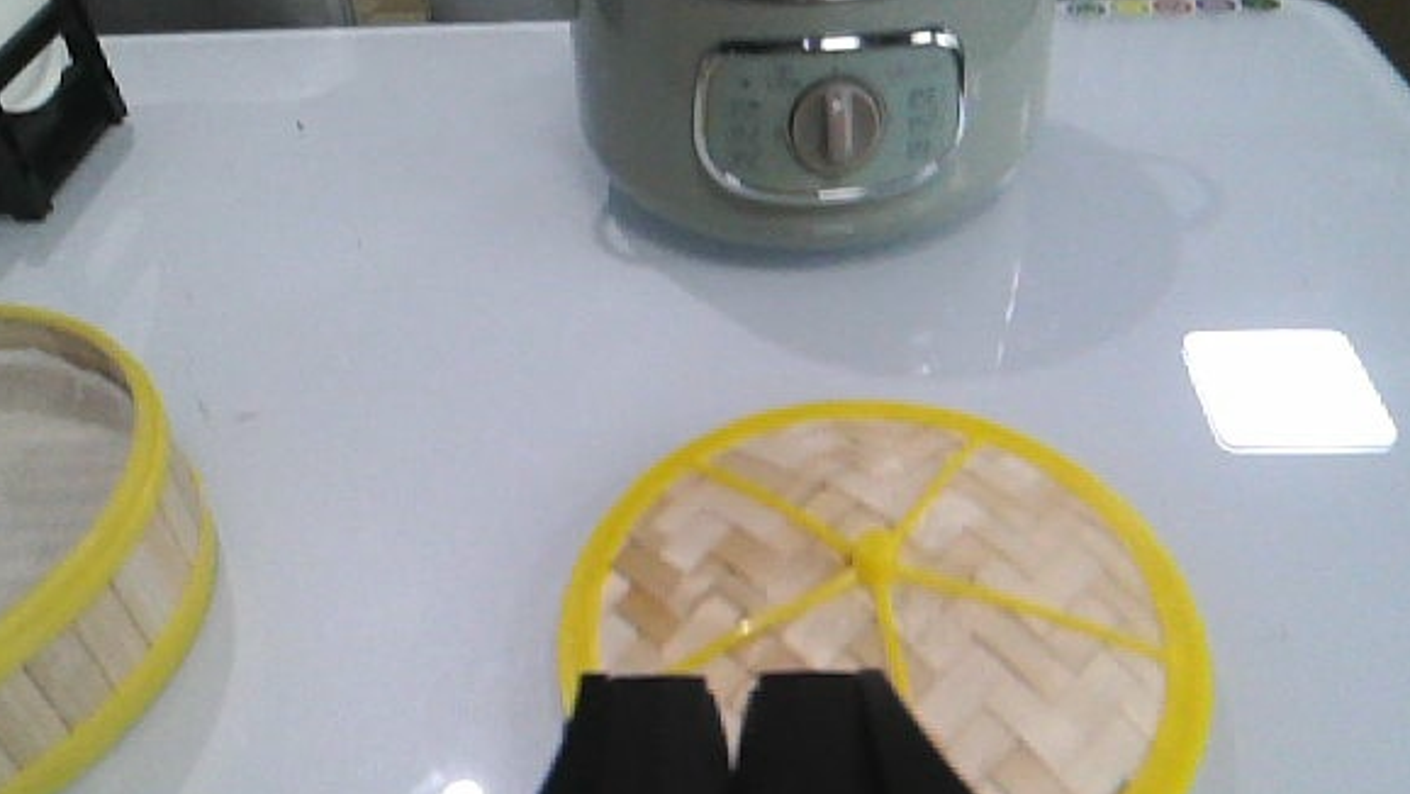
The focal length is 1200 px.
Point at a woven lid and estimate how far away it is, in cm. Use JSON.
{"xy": [926, 546], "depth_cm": 41.0}
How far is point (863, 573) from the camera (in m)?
0.397
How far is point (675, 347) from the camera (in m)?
0.559
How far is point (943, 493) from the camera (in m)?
0.435
